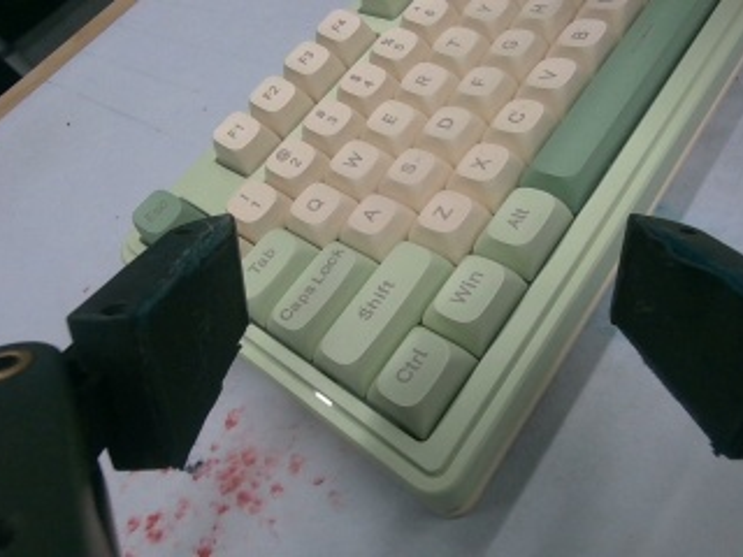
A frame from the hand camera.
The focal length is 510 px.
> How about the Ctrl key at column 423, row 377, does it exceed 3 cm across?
no
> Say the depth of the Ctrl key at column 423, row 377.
about 11 cm
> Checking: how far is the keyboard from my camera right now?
about 14 cm
